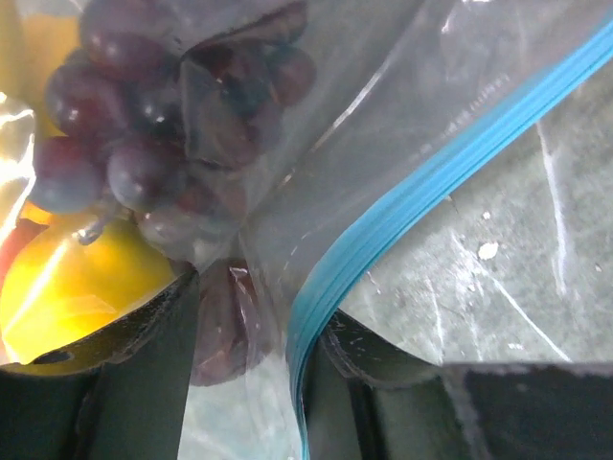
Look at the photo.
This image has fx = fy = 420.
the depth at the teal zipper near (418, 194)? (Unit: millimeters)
172 mm
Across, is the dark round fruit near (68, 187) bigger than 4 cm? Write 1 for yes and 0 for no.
0
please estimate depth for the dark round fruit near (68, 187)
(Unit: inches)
4.6 in
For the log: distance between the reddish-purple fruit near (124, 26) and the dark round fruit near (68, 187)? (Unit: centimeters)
4.8 cm
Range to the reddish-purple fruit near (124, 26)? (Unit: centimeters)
11.4 cm
